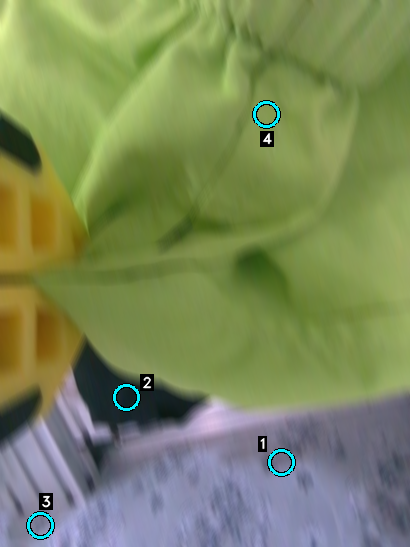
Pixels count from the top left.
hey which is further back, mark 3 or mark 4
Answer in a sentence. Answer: Comparing how far mark 3 and mark 4 are from the camera, the farther is mark 3.
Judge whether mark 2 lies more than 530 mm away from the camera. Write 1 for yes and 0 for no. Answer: 0
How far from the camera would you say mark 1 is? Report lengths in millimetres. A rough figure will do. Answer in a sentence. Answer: The camera's distance to mark 1 comes out to 246 mm.
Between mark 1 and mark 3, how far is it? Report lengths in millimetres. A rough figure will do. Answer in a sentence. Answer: As the crow flies, mark 3 to mark 1 is 210 mm.
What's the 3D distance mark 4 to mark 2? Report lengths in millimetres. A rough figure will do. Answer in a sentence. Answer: Measured point to point, mark 4 and mark 2 are 243 mm apart.
